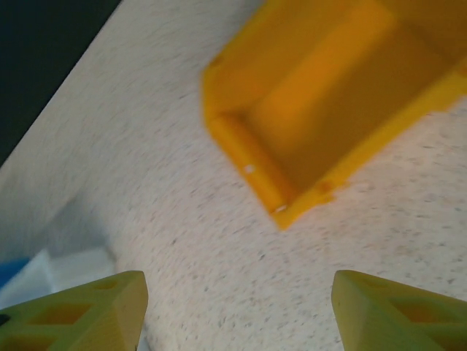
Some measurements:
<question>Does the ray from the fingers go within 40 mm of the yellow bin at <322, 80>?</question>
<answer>Nope.</answer>
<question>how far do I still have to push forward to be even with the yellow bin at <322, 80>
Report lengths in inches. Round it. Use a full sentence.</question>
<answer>The along-axis distance from the fingertips to the yellow bin at <322, 80> works out to 7 in.</answer>
